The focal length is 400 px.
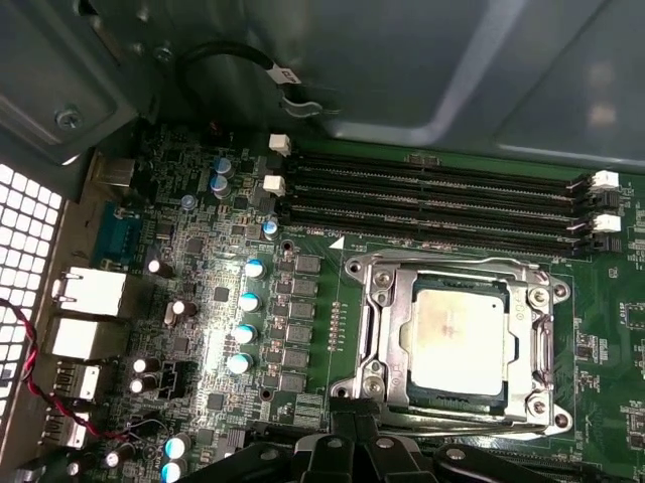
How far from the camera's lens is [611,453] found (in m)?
0.17

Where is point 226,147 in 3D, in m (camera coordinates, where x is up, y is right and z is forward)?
(0.050, -0.048, 0.198)

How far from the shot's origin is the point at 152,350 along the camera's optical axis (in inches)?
6.94

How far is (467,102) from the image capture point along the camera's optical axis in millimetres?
161

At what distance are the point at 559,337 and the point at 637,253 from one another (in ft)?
0.19

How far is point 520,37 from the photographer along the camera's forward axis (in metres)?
0.12

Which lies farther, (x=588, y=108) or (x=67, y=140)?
(x=588, y=108)

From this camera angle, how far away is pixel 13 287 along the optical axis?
134mm

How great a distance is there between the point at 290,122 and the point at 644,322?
0.19 m

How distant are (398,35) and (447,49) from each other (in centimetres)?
1.8

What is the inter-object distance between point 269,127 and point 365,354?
0.385 ft

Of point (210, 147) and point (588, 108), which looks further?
point (210, 147)

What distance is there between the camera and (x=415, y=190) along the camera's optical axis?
0.621ft

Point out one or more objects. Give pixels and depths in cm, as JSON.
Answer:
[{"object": "green circuit board", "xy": [233, 303], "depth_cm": 18.0}]

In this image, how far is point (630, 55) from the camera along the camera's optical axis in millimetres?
127

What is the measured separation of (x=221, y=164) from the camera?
0.613 feet

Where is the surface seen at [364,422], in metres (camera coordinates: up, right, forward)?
(-0.056, 0.013, 0.127)

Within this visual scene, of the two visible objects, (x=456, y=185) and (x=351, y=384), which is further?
(x=456, y=185)
